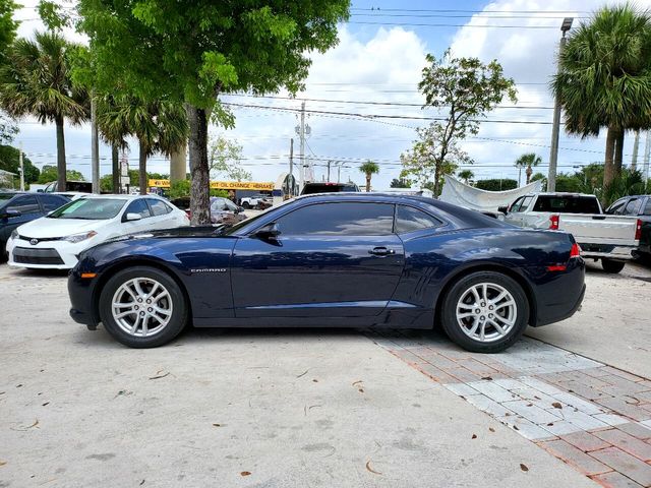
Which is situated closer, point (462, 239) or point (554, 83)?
point (462, 239)

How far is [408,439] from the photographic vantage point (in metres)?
2.78

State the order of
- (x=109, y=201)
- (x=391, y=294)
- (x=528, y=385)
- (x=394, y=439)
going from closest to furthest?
1. (x=394, y=439)
2. (x=528, y=385)
3. (x=391, y=294)
4. (x=109, y=201)

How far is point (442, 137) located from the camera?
19953 millimetres

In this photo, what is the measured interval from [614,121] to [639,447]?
1516 centimetres

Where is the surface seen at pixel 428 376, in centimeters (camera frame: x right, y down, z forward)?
(81, 104, 375)

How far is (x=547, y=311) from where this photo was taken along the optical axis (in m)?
4.39

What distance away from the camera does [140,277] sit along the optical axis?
4344 mm

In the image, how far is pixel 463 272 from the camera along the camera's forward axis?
173 inches

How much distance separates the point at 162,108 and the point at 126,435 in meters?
19.0

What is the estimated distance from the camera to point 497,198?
18.8 metres

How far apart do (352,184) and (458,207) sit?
762 cm

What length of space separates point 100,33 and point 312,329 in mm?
6638

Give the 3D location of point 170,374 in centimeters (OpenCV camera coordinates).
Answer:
(-121, 102, 374)

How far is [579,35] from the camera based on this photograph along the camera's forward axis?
637 inches

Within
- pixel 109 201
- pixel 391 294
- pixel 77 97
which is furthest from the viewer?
pixel 77 97

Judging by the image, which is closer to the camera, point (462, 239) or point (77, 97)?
point (462, 239)

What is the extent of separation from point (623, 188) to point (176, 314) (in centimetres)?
1544

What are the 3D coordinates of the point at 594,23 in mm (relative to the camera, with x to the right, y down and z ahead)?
(8987, -7356, 16000)

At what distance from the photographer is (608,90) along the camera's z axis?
1498cm

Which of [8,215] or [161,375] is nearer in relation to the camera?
[161,375]

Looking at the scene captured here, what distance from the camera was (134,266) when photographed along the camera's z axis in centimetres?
438

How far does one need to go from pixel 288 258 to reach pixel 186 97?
5553 mm
